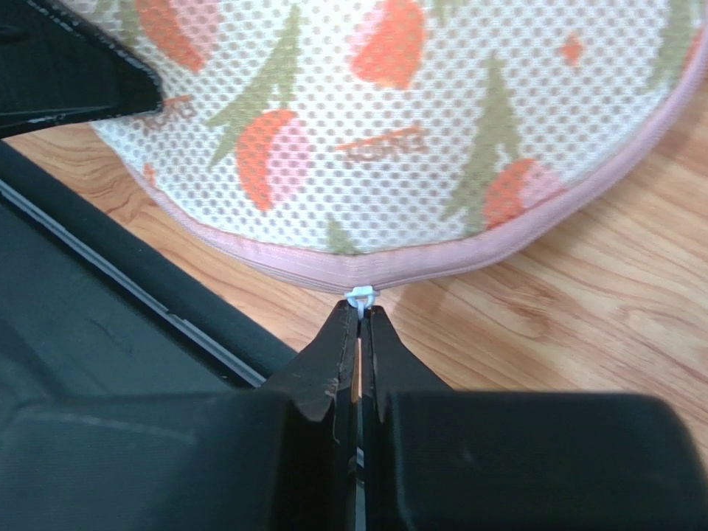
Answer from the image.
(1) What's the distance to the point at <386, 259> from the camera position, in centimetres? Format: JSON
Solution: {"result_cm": 13.0}
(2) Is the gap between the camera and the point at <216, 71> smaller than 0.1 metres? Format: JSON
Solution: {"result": false}
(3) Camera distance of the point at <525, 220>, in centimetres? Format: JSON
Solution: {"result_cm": 12.1}
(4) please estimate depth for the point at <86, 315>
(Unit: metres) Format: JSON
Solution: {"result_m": 0.229}
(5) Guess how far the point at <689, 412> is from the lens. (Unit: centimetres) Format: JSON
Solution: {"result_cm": 13.9}
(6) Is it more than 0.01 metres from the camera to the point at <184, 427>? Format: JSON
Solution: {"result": true}
